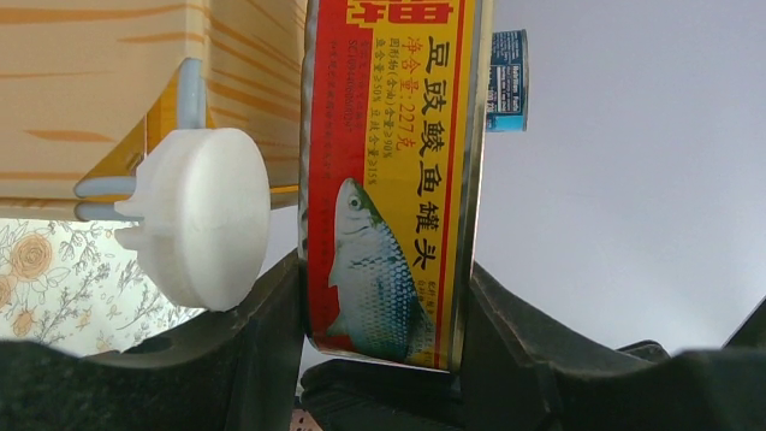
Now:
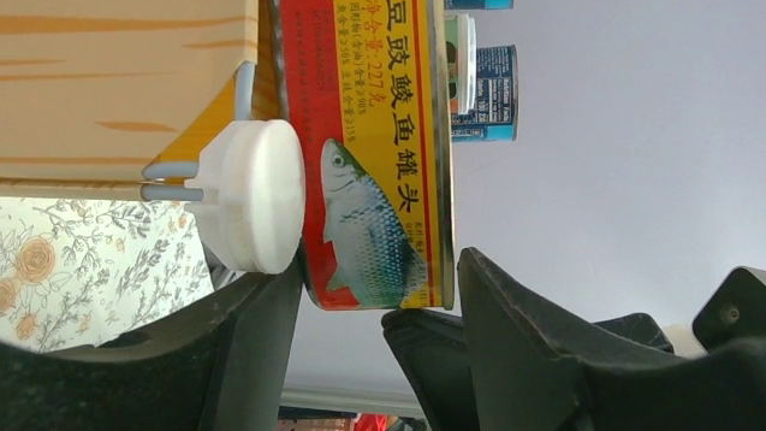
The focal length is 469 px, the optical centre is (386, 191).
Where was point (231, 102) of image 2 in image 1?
[174, 108]
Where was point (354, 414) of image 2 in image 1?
hidden
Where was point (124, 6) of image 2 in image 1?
out of view
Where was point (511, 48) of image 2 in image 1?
[522, 33]
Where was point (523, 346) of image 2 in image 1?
on the gripper
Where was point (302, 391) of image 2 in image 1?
hidden
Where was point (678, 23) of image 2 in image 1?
[703, 4]
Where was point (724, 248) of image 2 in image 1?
[747, 242]
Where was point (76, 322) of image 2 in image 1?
[76, 317]
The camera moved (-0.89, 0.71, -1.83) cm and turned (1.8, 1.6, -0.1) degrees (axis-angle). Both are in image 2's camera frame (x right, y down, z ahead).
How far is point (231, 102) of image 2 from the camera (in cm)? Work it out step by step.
Same point in image 1: (174, 108)
Lens distortion: small
With the camera's turn undone = (174, 108) rotated by (-1.8, -1.6, 0.1) degrees = (159, 122)
Shift in x = 159 - 231 = -72 px
Pixels from centre = 159 - 386 = -227 px
Depth = (focal length * move right - pixels from centre * move ahead) / shift = (469 * (-0.89) - (-227) * (-1.83)) / (-72) = (-417.41 - 415.41) / (-72) = -832.82 / (-72) = 11.6 cm
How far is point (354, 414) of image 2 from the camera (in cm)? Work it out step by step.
Same point in image 1: hidden, so can't triangulate
Estimated depth: about 87.7 cm
